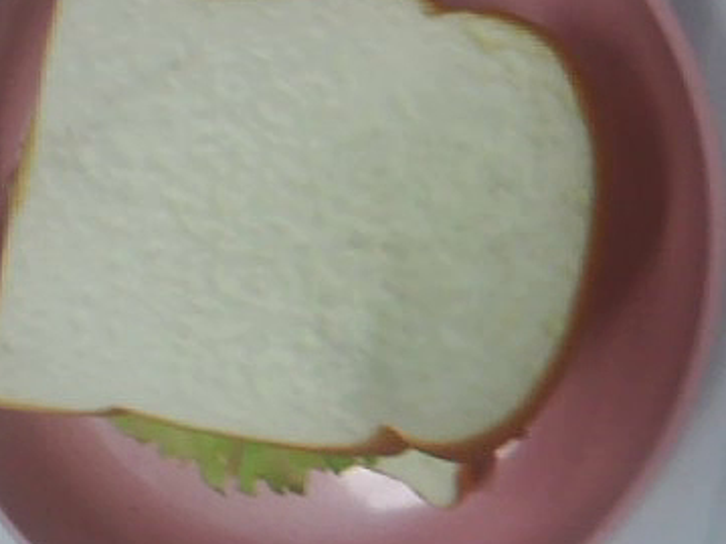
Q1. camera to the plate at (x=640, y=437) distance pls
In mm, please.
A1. 223 mm.

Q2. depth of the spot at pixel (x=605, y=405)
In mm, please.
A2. 233 mm.

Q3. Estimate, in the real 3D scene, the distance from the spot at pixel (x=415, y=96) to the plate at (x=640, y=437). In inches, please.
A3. 3.5 in.

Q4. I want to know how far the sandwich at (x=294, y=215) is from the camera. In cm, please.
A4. 22.2 cm.

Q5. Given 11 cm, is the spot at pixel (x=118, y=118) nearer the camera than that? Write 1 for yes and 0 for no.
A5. 0

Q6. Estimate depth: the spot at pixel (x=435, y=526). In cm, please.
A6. 25.3 cm.

